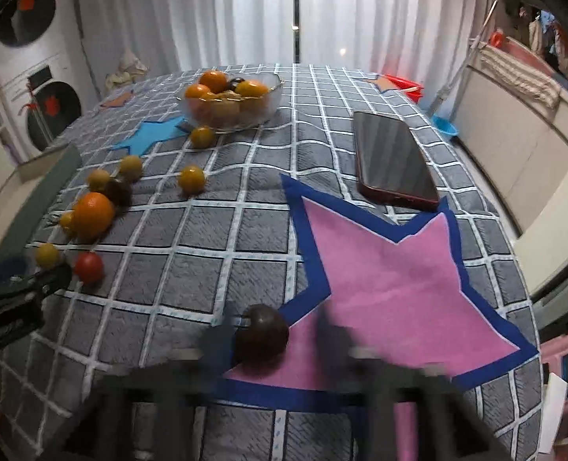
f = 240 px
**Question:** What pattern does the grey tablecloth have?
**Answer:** A grid of white lines

**Question:** Between pixel 149,178 and the dark fruit at 262,339, what's closest to the camera?
**Answer:** The nearer to the camera, of pixel 149,178 and the dark fruit at 262,339, is the dark fruit at 262,339.

**Question:** Please identify which of pixel 175,300 and pixel 217,235 is nearest the camera.
**Answer:** Of pixel 175,300 and pixel 217,235, nearest the camera position is pixel 175,300.

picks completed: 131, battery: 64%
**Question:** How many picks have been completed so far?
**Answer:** 131 picks

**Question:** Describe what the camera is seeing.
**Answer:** A table with a grey cloth holds star-shaped pieces, a dark-screened device, scattered round fruit and a clear bowl of more fruit, with white curtains and a front-loading machine behind.

**Question:** i need the depth for pixel 199,305
Report lengths in inches. Round it.
**Answer:** Pixel 199,305 is at a depth of 5 in.

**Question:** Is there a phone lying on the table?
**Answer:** Yes, there is.

